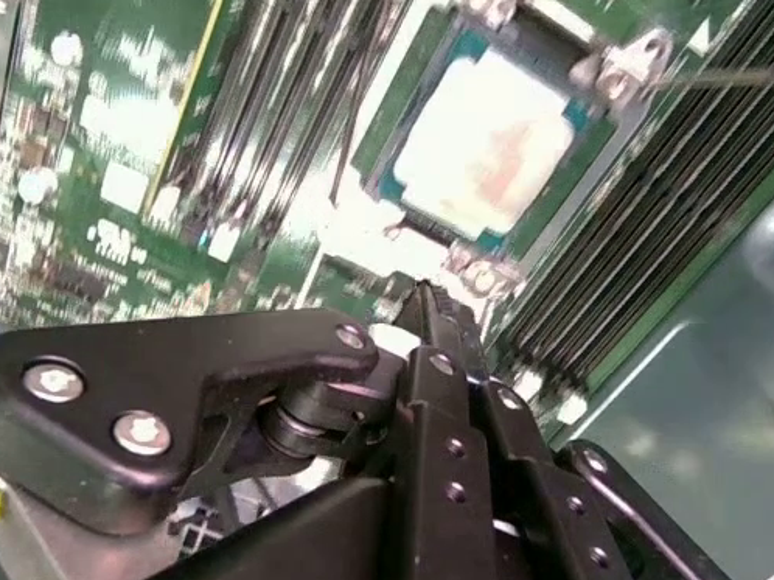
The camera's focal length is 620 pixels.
| gripper opening for the cpu | 44mm |
| the cpu distance from viewpoint | 181mm |
